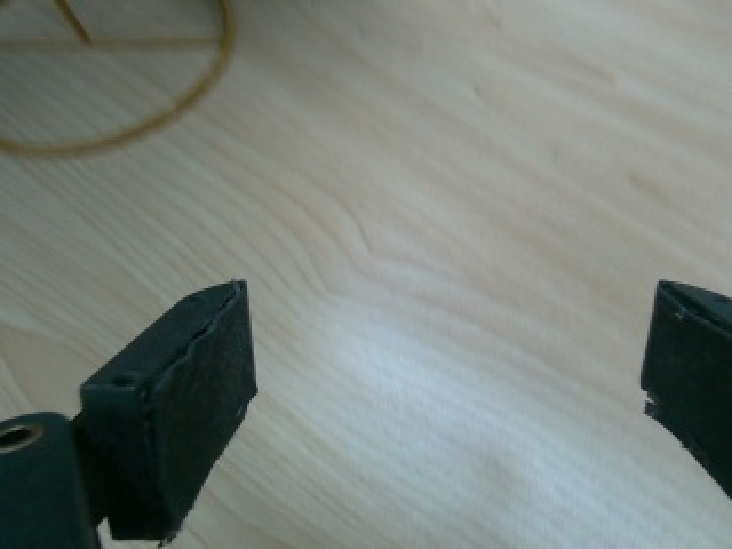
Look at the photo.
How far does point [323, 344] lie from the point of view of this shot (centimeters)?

About 20.4 cm

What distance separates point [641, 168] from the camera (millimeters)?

About 232 mm

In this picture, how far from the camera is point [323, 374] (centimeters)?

About 19.9 cm

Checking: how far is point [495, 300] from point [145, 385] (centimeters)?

About 16.4 cm

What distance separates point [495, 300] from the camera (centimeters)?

About 20.7 cm

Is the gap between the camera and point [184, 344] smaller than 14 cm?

Yes

